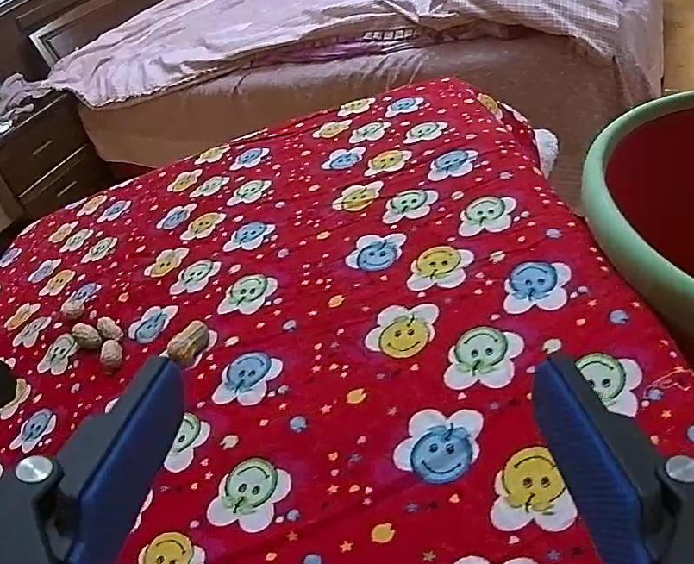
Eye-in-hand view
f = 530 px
Which is closer to where the photo was taken from, point column 366, row 243 or point column 345, row 89?
=> point column 366, row 243
What distance is point column 264, row 373 from the camera at in centimeters? Just the number.
=> 28.4
Judging by depth only, is point column 601, row 369 nearer to the viewer than point column 551, row 529? (yes/no)
=> no
Quick one: point column 430, row 489 or point column 634, row 189, which is farther out from the camera?
=> point column 634, row 189
Estimate the real-world distance between point column 264, row 373 and point column 366, row 243. [centimeters] Just the number.
=> 11.3
Could you work out the distance between point column 634, row 189 and point column 345, row 89 in centimeters? Just the number.
=> 84.9
